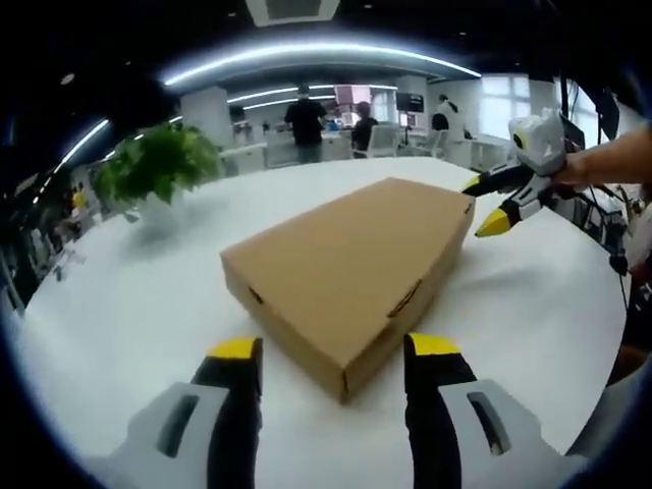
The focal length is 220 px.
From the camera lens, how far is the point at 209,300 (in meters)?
0.26

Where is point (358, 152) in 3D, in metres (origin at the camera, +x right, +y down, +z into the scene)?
(0.301, -1.129, 2.511)

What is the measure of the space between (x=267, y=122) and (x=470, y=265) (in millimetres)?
5725

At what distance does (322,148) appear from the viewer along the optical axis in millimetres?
2773

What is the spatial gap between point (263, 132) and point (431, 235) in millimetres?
5502

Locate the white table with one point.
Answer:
[132,306]

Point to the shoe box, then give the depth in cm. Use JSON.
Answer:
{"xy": [351, 270], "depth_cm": 15.0}

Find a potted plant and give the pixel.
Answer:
[153,163]

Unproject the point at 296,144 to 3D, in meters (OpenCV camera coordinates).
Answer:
(-0.483, -1.293, 2.588)

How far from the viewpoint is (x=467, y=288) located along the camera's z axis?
0.24 meters

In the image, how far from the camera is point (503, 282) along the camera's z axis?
0.767 ft

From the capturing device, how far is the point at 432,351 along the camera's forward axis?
84mm

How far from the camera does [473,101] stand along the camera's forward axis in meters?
3.58

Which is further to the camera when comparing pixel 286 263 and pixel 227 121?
pixel 227 121

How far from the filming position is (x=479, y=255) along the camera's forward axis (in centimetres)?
29.5

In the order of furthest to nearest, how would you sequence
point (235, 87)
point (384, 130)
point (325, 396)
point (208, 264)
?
point (235, 87) > point (384, 130) > point (208, 264) > point (325, 396)

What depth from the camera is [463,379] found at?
61mm

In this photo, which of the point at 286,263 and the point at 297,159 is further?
the point at 297,159

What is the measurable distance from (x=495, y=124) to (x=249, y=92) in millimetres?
6005

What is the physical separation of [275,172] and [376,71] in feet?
18.62
